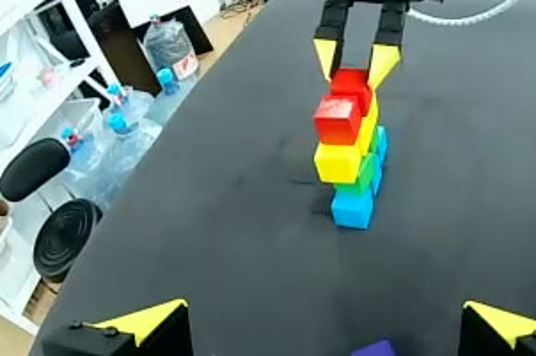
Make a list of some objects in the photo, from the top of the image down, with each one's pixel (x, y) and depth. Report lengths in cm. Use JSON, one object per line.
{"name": "clear plastic water bottle", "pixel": [165, 43], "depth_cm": 194.2}
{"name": "clear plastic water bottle", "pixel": [174, 91], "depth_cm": 136.0}
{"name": "clear plastic water bottle", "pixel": [134, 103], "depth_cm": 137.4}
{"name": "yellow cube", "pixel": [368, 126], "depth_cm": 34.0}
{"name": "clear plastic water bottle", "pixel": [134, 139], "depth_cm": 121.4}
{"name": "yellow cube", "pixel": [334, 163], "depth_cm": 30.4}
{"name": "blue cube", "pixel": [352, 208], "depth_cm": 33.9}

